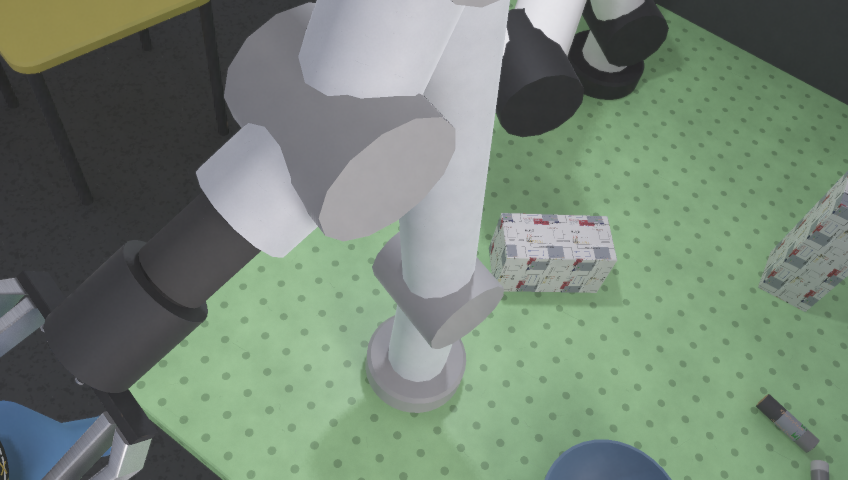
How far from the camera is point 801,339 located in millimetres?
926

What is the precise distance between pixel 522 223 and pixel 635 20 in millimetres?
341

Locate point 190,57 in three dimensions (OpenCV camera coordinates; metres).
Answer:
(-0.655, -0.512, 2.103)

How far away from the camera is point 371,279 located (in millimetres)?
896

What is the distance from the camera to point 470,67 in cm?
38.2

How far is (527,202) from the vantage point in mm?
990

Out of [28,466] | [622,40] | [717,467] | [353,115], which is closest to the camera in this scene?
[353,115]

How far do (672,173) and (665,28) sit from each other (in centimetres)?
19.8

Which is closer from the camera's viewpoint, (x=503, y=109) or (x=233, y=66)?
(x=233, y=66)

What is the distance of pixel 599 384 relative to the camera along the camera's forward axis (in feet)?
2.815

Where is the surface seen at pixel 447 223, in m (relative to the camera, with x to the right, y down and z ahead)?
(0.016, -0.011, 0.521)

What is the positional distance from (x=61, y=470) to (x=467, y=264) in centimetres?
32.3

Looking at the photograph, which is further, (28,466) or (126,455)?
(28,466)

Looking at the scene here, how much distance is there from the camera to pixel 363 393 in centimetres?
81.7

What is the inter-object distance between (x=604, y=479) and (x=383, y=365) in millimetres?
261

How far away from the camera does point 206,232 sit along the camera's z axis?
37.5 cm

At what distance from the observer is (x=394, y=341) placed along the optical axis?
0.760 m

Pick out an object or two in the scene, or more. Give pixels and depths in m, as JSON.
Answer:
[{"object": "box", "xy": [551, 252], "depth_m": 0.855}]
